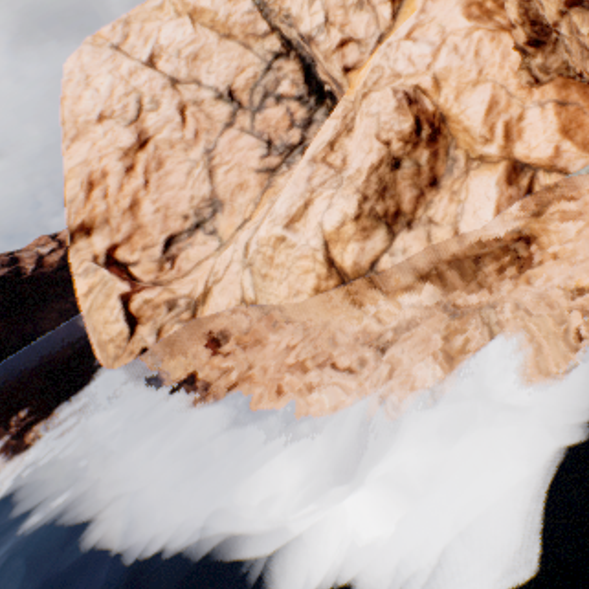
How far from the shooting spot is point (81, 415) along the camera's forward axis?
4067 cm

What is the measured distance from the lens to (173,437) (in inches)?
1094

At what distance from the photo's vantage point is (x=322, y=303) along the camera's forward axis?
32.5 meters

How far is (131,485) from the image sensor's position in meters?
25.8

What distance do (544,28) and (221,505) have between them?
27520 millimetres

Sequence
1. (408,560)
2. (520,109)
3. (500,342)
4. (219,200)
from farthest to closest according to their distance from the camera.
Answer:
(219,200) → (520,109) → (500,342) → (408,560)

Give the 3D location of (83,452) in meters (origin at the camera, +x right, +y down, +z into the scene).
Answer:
(-10.67, 7.86, 33.49)

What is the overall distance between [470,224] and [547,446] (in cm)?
1760

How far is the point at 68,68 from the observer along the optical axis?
61088mm

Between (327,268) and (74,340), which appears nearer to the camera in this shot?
(327,268)

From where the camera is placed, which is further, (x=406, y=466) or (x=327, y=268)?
(x=327, y=268)

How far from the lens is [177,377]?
1418 inches

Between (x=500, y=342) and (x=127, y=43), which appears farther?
(x=127, y=43)

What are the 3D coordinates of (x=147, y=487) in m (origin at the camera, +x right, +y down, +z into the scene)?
(-5.45, 7.18, 24.74)

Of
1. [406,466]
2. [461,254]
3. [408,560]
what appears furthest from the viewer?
[461,254]

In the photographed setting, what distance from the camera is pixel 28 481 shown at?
34.4m

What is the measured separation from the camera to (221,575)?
1691 cm

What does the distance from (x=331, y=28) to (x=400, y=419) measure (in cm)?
3391

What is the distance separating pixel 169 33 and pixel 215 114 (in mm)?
10296

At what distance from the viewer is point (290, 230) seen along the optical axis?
118ft

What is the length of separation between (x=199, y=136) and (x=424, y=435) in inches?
1814

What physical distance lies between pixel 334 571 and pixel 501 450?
4715mm

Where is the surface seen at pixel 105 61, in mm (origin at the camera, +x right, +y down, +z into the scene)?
(-19130, -24043, 59902)
